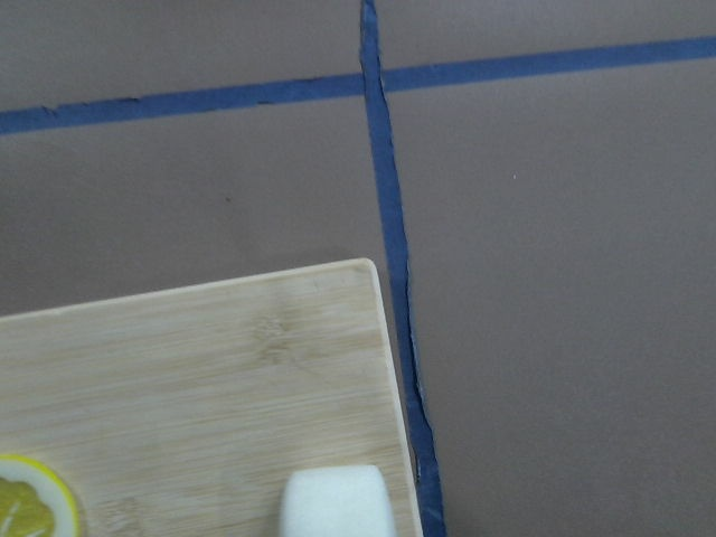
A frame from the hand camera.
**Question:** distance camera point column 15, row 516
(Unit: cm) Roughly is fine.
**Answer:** 18 cm

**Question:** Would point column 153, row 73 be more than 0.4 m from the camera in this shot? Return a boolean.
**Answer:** False

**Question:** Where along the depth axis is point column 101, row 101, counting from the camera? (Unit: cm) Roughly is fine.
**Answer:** 21 cm

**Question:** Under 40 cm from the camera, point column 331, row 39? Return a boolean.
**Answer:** True

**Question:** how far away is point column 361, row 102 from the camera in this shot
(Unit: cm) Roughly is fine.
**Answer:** 22 cm

